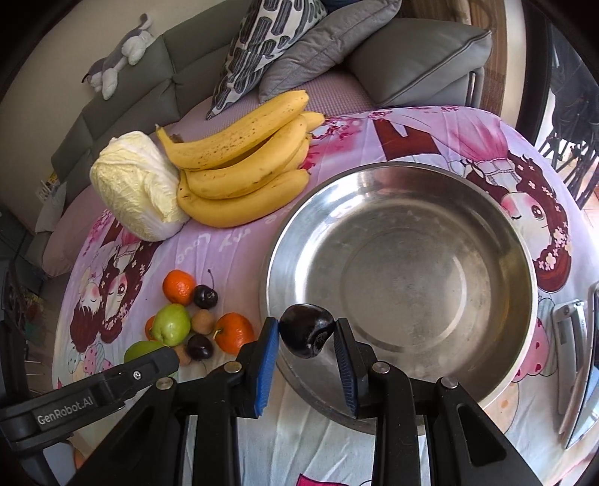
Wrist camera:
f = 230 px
Which would the camera see as farther away: the steel bowl or the dark cherry?
Options: the dark cherry | the steel bowl
Answer: the steel bowl
Could you estimate how far the napa cabbage is from the camera?
Options: 33.6 centimeters | 57.5 centimeters | 19.6 centimeters | 98.4 centimeters
Answer: 19.6 centimeters
gripper aperture needed for the dark cherry?
Answer: 2.6 centimeters
